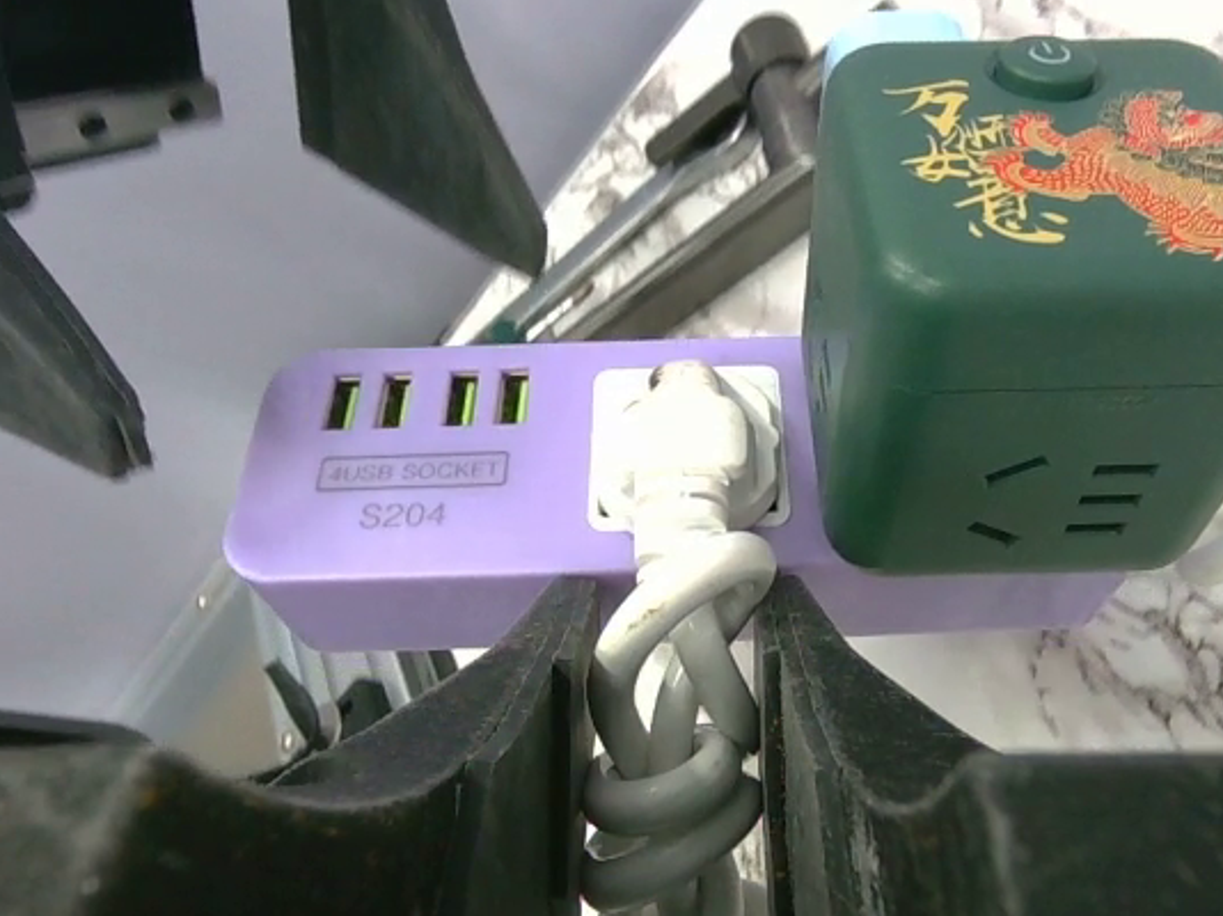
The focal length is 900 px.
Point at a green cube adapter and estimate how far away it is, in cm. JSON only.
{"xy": [1086, 275], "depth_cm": 9.3}
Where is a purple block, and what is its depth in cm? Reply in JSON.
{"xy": [415, 534], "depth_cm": 14.8}
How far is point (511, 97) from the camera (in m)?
0.47
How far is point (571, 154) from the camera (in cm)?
50.0
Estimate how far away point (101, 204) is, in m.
0.42
